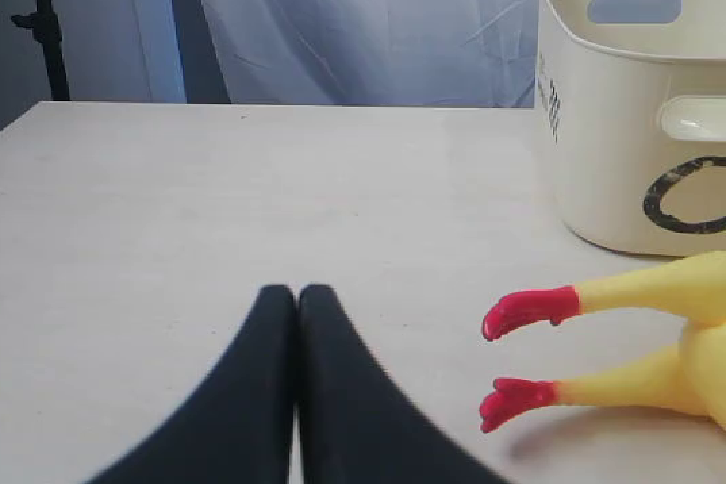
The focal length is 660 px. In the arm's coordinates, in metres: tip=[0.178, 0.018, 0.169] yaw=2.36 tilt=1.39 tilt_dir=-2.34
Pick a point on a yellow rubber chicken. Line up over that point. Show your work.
Yellow rubber chicken: pixel (682, 379)
Spot straight below the gripper: below the picture
Error right in the picture ≈ 0.177 m
Error up in the picture ≈ 0.132 m
Picture right, in the arm's axes = (cos(yaw), sin(yaw)) = (cos(2.36), sin(2.36)) = (-0.710, 0.704)
Picture up, in the arm's axes = (-sin(yaw), cos(yaw)) = (-0.704, -0.710)
Move = error right · picture right + error up · picture up = 0.177 · (-0.710, 0.704) + 0.132 · (-0.704, -0.710) = (-0.219, 0.031) m
Goal = tip + move = (0.178, 0.018) + (-0.219, 0.031) = (-0.041, 0.049) m
Distance to move = √((-0.219)² + 0.031²) = 0.221 m
Lined up already (within 0.02 m)? 0.221 ≥ 0.02, so no
